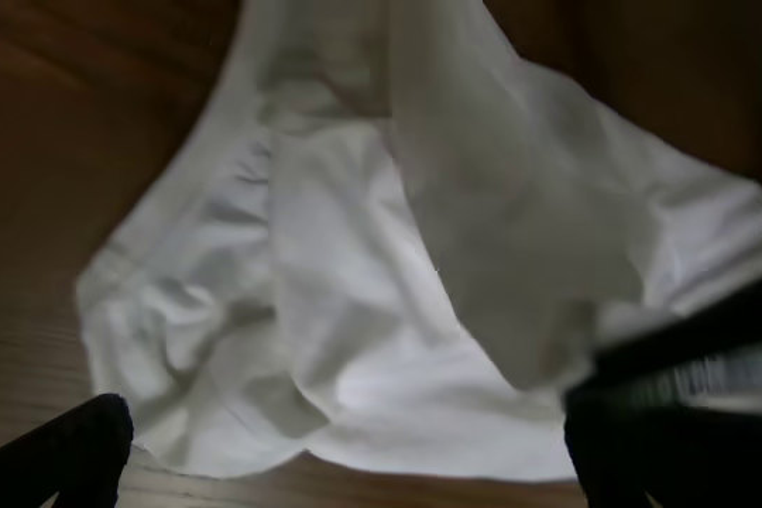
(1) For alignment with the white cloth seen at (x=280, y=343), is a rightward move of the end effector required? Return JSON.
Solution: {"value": false}
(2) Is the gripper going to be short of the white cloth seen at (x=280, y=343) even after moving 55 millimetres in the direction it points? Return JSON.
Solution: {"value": true}
